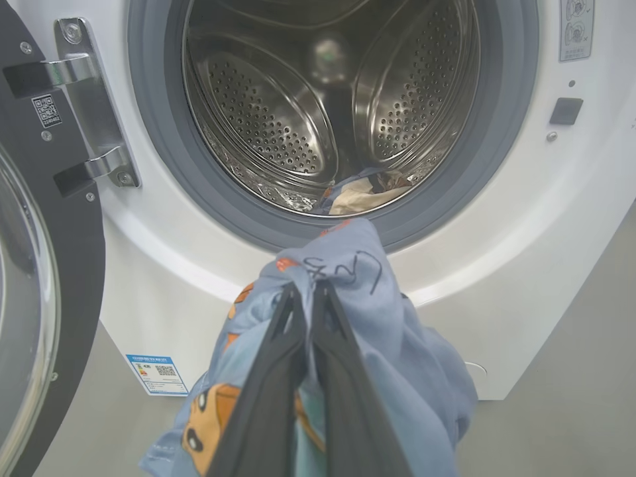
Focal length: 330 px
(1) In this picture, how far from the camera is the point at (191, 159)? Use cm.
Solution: 30.6 centimetres
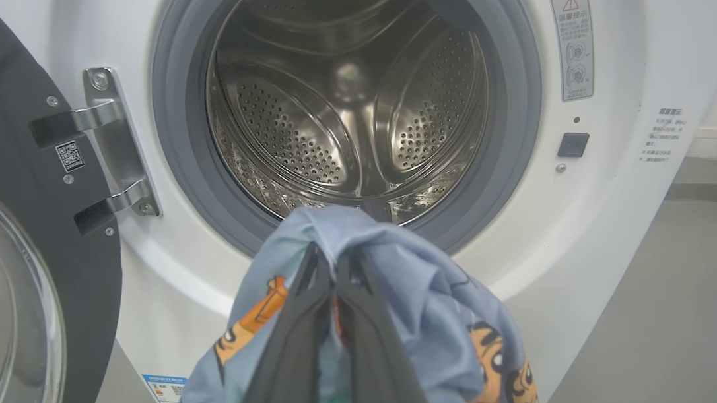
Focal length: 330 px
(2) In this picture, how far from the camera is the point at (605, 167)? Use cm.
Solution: 29.1 centimetres
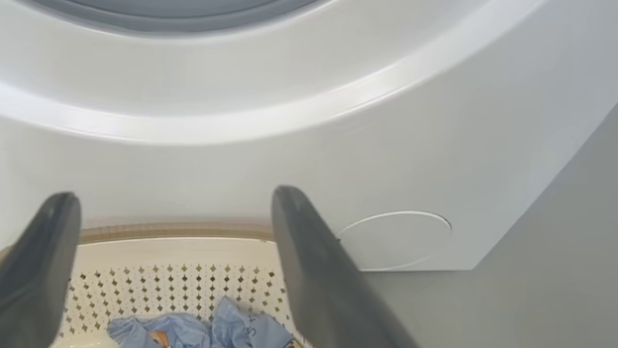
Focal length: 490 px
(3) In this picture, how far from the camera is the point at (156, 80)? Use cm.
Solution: 30.0 centimetres
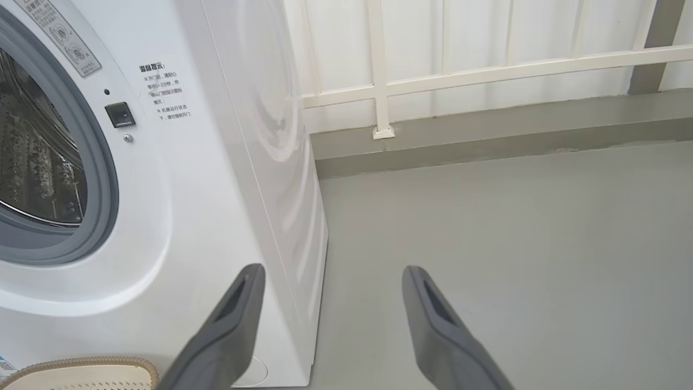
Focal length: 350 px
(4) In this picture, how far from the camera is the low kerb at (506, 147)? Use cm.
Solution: 106.0 centimetres
